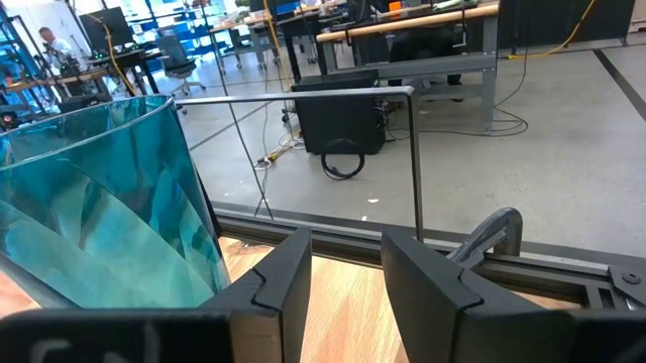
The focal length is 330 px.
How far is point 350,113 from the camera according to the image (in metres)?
2.513

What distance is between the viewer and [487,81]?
100.66 inches

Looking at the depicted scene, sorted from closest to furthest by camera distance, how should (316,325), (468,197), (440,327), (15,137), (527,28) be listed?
(440,327)
(15,137)
(316,325)
(468,197)
(527,28)

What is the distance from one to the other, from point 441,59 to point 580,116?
3.687ft

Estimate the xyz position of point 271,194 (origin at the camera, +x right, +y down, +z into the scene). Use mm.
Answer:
(-370, 77, 2431)

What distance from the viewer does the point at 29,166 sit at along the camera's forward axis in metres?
0.098

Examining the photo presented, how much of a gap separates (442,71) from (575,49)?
101.75 inches

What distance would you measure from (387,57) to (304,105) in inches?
38.61

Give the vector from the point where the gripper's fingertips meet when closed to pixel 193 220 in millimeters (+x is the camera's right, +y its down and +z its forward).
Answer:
(-69, -2, 40)

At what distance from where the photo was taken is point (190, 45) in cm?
482.3

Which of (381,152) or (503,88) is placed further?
(503,88)

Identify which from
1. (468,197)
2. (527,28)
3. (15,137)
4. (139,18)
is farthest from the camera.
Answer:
(139,18)

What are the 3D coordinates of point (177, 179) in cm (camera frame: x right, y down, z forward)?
(-6.2, -0.2, 14.1)

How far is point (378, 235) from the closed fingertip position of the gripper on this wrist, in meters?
0.213

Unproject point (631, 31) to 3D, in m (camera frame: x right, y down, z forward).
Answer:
(3.625, -1.776, 3.768)

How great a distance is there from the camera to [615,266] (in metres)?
0.235

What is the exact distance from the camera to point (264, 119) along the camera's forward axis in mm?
3974

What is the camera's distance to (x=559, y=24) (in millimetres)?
3805

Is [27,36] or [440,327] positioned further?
[27,36]

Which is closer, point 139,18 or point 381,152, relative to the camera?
point 381,152

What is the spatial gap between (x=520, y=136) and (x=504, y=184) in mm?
687

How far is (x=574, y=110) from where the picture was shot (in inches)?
100.55

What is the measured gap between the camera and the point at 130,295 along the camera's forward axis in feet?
0.424

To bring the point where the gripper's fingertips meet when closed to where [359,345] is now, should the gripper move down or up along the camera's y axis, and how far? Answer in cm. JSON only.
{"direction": "down", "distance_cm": 7.5}

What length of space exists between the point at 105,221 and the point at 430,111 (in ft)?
10.863

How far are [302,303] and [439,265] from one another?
0.036 meters

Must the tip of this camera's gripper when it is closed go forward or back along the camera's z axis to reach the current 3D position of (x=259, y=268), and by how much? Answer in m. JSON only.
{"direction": "back", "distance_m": 0.035}
